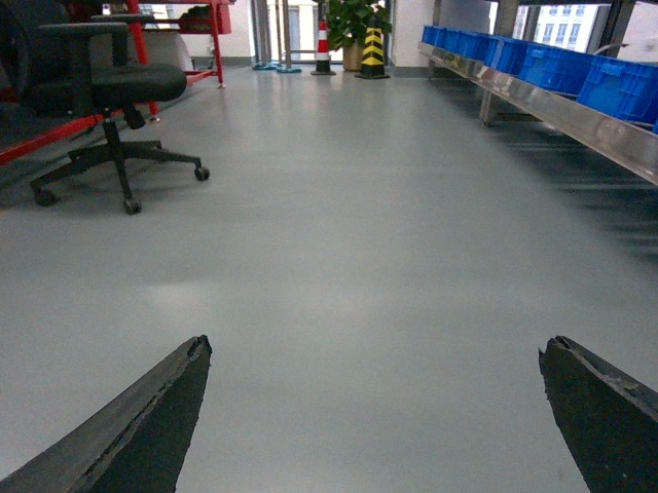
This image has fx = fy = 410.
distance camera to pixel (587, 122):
129.5 cm
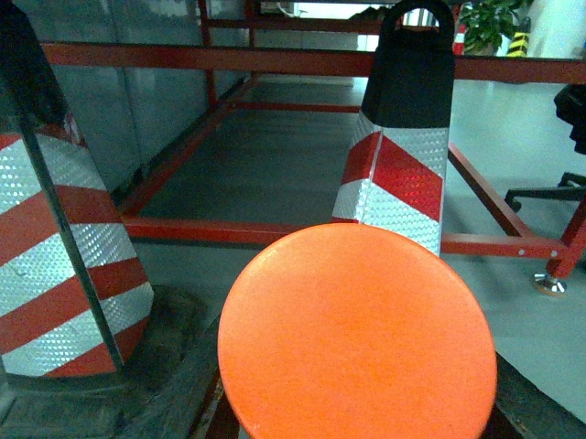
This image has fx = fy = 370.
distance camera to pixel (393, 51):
46.5 cm
